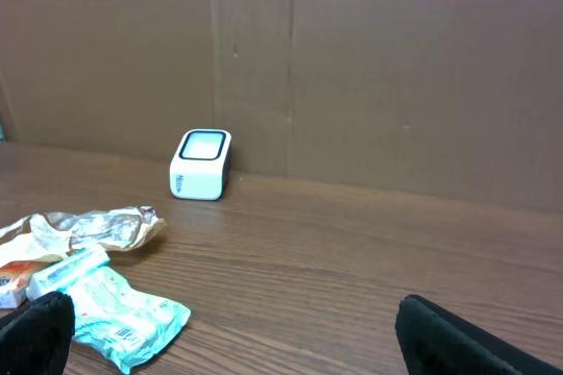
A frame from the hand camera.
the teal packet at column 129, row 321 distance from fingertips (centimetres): 23.8
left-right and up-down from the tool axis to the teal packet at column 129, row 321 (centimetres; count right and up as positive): -9.5, -16.1
